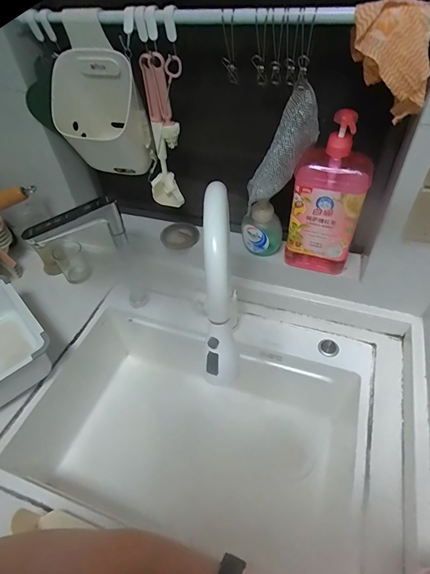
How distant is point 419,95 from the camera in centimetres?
40.9

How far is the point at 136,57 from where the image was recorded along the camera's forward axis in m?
0.50

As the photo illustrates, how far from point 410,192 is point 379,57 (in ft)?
0.61

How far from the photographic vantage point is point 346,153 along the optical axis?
51.0 cm

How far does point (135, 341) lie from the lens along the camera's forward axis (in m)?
0.81

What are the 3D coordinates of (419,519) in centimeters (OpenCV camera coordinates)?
(26.1, 29.6, 43.3)

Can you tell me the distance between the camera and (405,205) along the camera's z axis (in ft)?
1.66

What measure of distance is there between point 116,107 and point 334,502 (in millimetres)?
855

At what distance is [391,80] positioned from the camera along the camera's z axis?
418mm

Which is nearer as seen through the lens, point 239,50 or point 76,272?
point 239,50

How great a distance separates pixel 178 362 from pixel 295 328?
0.30 meters

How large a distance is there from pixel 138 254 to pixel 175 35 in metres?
0.47

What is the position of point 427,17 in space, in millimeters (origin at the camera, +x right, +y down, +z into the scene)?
(235, -298, 371)

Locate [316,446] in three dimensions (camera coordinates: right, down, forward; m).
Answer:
(0.216, 0.337, 0.721)

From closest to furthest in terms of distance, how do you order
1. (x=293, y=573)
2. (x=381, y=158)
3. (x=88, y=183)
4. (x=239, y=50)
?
1. (x=239, y=50)
2. (x=381, y=158)
3. (x=293, y=573)
4. (x=88, y=183)

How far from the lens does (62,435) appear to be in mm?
752

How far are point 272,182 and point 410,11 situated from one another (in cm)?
25.8

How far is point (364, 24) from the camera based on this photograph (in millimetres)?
390

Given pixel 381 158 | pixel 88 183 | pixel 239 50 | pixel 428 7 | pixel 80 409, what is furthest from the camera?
pixel 88 183

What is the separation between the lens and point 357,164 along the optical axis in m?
0.52

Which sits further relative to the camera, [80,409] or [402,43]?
[80,409]

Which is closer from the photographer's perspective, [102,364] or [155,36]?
[155,36]

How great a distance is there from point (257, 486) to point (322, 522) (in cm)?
14.3
